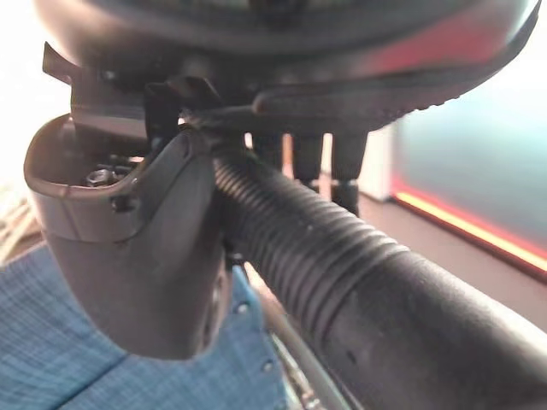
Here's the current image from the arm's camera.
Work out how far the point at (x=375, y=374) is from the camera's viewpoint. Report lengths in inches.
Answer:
2.4 in
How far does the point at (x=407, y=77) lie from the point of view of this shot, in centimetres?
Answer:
6.3 cm
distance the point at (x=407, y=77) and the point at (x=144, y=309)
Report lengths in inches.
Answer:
4.1 in
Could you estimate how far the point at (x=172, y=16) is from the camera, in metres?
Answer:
0.054 m
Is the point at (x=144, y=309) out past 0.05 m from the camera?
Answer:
yes
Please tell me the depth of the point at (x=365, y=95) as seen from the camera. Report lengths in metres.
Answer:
0.068 m
